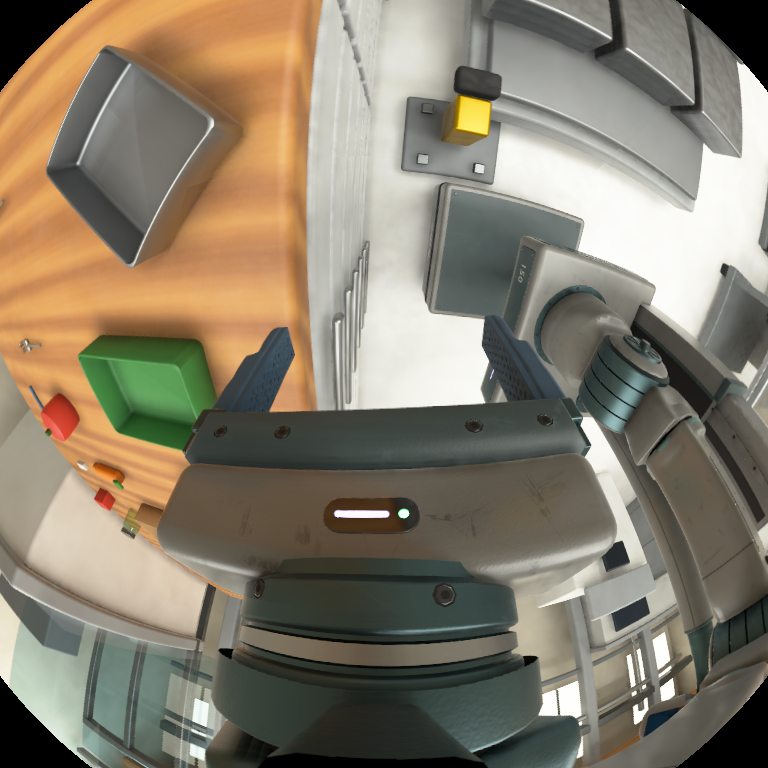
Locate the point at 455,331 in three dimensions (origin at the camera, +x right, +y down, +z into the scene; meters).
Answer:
(0.316, -0.232, 1.247)

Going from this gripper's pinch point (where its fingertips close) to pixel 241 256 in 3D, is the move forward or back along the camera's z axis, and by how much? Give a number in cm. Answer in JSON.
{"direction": "forward", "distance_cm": 5.0}

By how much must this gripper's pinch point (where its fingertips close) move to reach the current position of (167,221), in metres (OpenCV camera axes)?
(-0.173, -0.101, -0.002)

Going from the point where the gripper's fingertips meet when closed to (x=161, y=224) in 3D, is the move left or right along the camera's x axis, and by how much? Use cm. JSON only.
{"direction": "left", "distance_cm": 17.4}

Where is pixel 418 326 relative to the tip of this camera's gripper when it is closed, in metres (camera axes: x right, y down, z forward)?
(0.148, -0.221, 1.076)

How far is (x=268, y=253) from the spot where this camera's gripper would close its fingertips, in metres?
0.136

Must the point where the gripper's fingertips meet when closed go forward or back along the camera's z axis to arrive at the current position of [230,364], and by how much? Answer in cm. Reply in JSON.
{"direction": "forward", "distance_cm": 12.0}

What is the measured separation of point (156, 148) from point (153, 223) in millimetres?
89

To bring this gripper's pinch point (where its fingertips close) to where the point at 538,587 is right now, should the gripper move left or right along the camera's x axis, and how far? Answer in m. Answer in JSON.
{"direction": "right", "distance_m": 0.039}

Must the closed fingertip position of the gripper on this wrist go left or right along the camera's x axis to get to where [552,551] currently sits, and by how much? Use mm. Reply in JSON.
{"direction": "right", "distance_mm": 31}

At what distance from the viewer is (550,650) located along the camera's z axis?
2015mm

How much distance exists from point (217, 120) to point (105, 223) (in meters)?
0.148

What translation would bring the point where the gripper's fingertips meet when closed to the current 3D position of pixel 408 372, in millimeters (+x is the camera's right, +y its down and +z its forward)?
(116, -27, 1228)

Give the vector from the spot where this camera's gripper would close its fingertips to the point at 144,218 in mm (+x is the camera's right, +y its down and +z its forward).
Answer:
(-224, -126, 12)

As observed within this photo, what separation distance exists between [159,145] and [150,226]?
0.090 m

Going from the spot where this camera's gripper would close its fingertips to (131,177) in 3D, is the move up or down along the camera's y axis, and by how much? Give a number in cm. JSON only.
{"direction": "up", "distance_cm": 16.3}

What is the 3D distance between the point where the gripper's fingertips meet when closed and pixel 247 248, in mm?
151

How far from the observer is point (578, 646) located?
68.07 inches

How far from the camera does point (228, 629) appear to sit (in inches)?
73.17

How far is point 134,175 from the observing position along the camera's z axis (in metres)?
0.145
